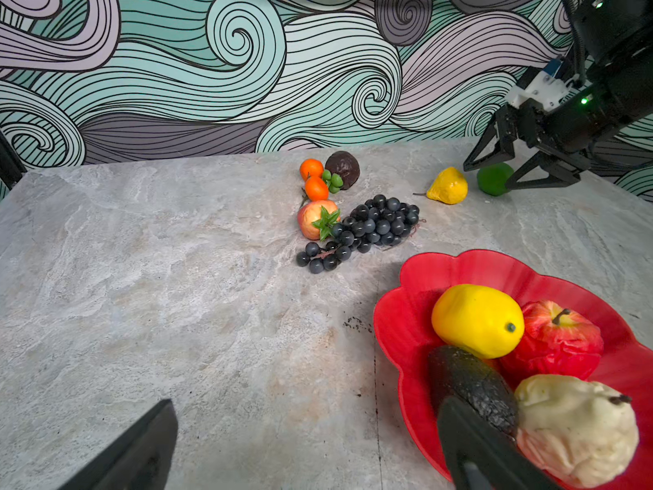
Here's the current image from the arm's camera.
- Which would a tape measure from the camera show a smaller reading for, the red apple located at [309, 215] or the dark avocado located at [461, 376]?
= the dark avocado
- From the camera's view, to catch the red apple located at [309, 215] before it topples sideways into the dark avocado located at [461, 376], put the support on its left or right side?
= right
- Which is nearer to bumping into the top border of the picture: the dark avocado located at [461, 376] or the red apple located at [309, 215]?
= the red apple
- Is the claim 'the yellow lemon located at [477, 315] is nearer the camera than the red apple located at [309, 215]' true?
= yes
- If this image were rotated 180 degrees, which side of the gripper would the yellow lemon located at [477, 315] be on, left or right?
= left
